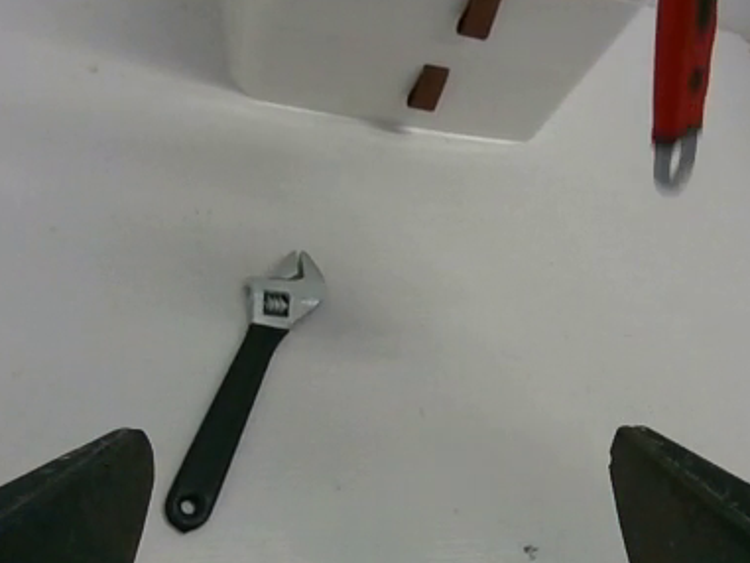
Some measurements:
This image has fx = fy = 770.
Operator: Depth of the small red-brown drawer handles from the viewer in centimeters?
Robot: 49.4 cm.
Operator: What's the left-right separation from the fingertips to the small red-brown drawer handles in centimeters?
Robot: About 5.2 cm right, I think.
